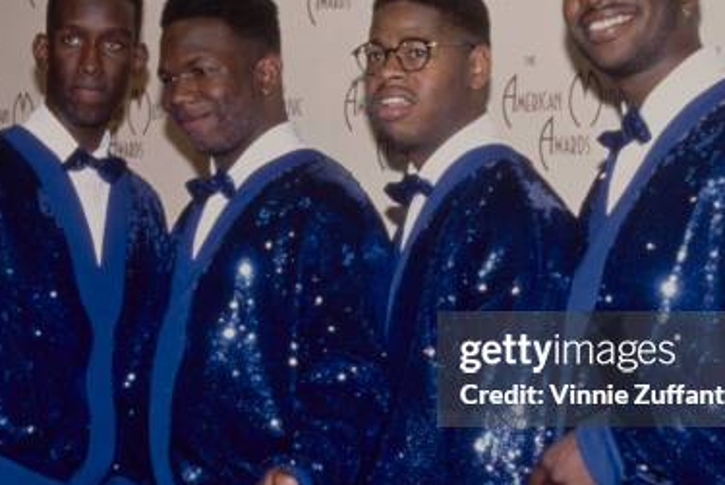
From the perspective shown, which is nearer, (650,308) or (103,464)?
(650,308)

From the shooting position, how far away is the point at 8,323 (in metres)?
2.14

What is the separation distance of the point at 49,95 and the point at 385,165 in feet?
2.50

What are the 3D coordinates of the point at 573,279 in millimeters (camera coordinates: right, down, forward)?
(306, 53, 1844)

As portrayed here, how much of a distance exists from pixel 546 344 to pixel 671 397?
25 centimetres

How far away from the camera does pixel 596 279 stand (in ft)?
5.76

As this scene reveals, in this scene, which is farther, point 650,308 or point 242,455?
point 242,455

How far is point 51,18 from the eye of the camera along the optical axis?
2378mm

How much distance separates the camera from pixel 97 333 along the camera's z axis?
2.20 m

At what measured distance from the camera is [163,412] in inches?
81.3

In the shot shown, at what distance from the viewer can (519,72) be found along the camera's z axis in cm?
262

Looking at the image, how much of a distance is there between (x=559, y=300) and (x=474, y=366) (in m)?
0.16

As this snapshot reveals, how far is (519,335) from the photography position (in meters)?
1.82

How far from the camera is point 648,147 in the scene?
178 centimetres

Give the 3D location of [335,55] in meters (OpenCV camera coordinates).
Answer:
(-0.06, -0.42, 2.81)

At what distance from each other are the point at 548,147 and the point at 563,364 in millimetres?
882

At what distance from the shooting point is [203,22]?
7.16 feet

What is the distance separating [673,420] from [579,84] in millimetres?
1109

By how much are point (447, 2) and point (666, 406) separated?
32.4 inches

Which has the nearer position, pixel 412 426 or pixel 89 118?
pixel 412 426

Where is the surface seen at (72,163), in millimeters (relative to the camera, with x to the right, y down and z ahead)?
(-522, -143, 2264)
